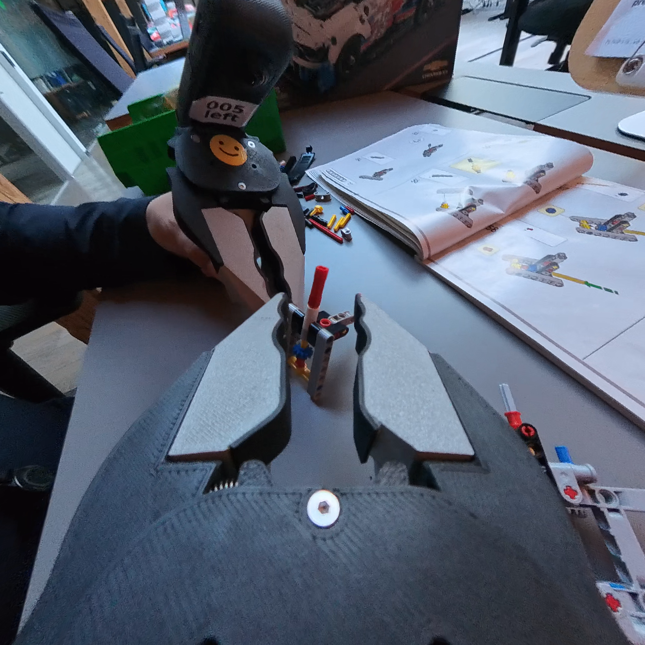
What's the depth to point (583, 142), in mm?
320 mm.
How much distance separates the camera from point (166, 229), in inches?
Maybe 9.3 in.
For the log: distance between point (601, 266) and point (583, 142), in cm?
Around 23.4 cm.
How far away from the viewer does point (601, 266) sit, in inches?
7.8 in.
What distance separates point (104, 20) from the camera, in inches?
Estimated at 132.4 in.
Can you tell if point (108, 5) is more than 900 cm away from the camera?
Nope.
